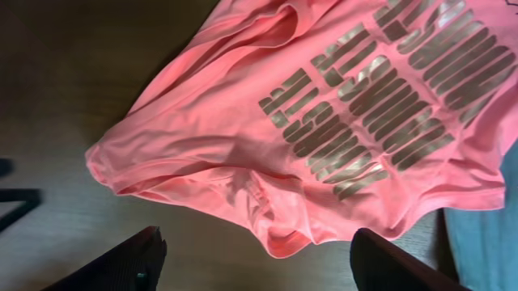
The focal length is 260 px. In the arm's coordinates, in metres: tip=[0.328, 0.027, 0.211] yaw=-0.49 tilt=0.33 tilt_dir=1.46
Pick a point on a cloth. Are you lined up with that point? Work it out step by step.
Cloth: pixel (320, 125)
Going straight down, the gripper lands at: (281, 151)
Offset right in the picture: about 0.044 m
Offset up in the picture: about 0.032 m
Picture right, in the arm's axes = (cos(yaw), sin(yaw)) = (cos(-0.49), sin(-0.49)) = (0.882, -0.471)
Picture up, in the arm's axes = (-sin(yaw), cos(yaw)) = (0.471, 0.882)
Move = offset right * picture right + offset up * picture up = 0.044 * (0.882, -0.471) + 0.032 * (0.471, 0.882) = (0.054, 0.007) m
Target = tip + move = (0.328, 0.027) + (0.054, 0.007) = (0.382, 0.034) m
Distance to move = sqrt(0.054^2 + 0.007^2) = 0.054 m
Lined up (within 0.02 m)? 0.054 >= 0.02, so no
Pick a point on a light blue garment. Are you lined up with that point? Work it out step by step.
Light blue garment: pixel (482, 230)
Going straight down, the gripper lands at: (281, 151)
Offset right in the picture: about 0.215 m
Offset up in the picture: about -0.077 m
Picture right, in the arm's axes = (cos(yaw), sin(yaw)) = (cos(-0.49), sin(-0.49)) = (0.882, -0.471)
Picture up, in the arm's axes = (-sin(yaw), cos(yaw)) = (0.471, 0.882)
Move = offset right * picture right + offset up * picture up = 0.215 * (0.882, -0.471) + (-0.077) * (0.471, 0.882) = (0.153, -0.169) m
Target = tip + move = (0.328, 0.027) + (0.153, -0.169) = (0.481, -0.142) m
Distance to move = sqrt(0.153^2 + (-0.169)^2) = 0.228 m
Lined up (within 0.02 m)? 0.228 >= 0.02, so no
